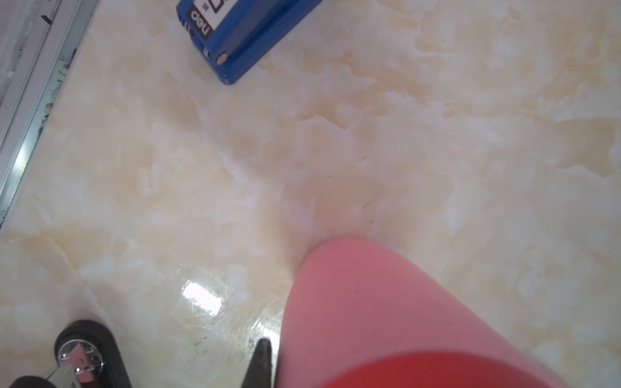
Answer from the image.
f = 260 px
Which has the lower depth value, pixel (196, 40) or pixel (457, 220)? pixel (196, 40)
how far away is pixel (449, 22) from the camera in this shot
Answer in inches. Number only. 6.0
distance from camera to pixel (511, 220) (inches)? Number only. 6.7
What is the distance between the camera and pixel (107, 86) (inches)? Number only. 5.3
